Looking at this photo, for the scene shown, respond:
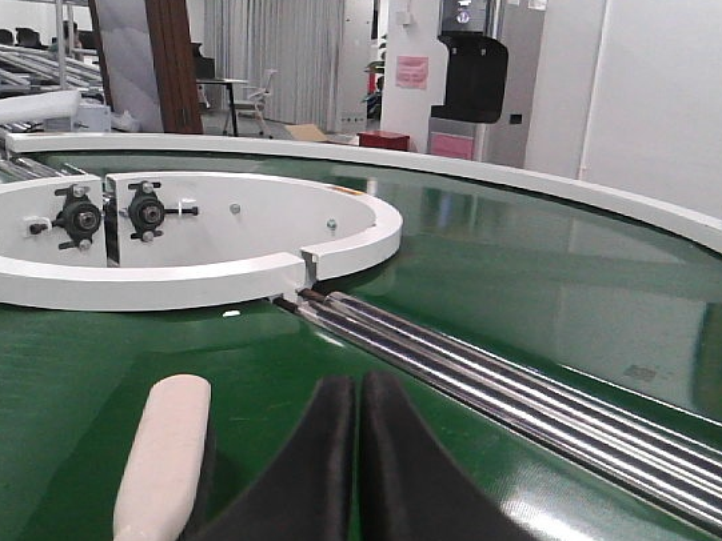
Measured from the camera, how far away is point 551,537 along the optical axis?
38.4 cm

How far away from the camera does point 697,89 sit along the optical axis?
3.172 metres

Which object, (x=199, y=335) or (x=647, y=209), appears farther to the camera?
(x=647, y=209)

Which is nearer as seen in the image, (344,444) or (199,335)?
(344,444)

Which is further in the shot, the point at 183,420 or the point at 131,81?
the point at 131,81

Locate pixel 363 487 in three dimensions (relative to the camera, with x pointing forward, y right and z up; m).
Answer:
(0.113, 0.000, -0.037)

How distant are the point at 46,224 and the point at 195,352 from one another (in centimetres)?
56.3

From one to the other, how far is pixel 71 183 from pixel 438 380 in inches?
29.61

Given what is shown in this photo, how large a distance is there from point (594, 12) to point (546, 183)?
247.8 centimetres

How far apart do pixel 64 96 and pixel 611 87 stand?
2.699 meters

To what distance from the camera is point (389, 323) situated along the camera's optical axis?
2.228 ft

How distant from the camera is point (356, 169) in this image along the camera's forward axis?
5.260 ft

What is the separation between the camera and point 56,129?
6.409 feet

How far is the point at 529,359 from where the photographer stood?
2.018ft

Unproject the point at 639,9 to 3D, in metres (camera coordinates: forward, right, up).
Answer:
(3.299, 1.387, 1.301)

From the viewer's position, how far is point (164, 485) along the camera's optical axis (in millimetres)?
319

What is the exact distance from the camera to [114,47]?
87.75 inches
